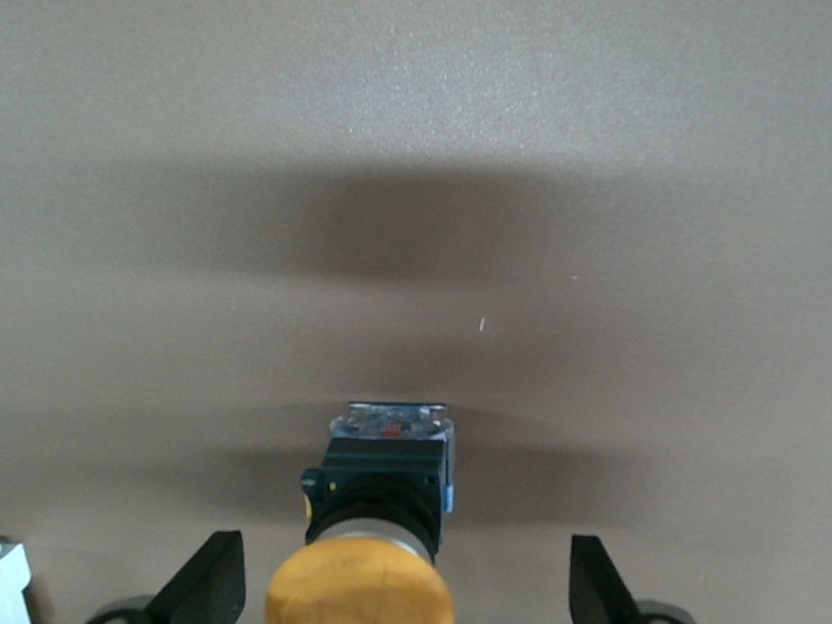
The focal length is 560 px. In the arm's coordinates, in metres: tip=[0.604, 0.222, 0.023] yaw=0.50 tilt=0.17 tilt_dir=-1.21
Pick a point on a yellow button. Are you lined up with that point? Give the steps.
Yellow button: at (361, 611)
Spot straight below the gripper: (418, 499)
Error right in the image ≈ -0.005 m
Error up in the image ≈ 0.021 m (as if seen from straight overhead; perspective puts the point's pixel below the landing spot)
Image right, in the arm's axes = (cos(yaw), sin(yaw)) = (cos(0.50), sin(0.50)) = (0.878, 0.479)
Image up, in the arm's axes = (-sin(yaw), cos(yaw)) = (-0.479, 0.878)
Move = error right × image right + error up × image up = -0.005 × (0.878, 0.479) + 0.021 × (-0.479, 0.878) = (-0.014, 0.016) m
New position = tip + move = (0.604, 0.222) + (-0.014, 0.016) = (0.590, 0.238) m
Length of the move = √((-0.014)² + 0.016²) = 0.021 m
Lined up (within 0.02 m)? 0.021 ≥ 0.02, so no
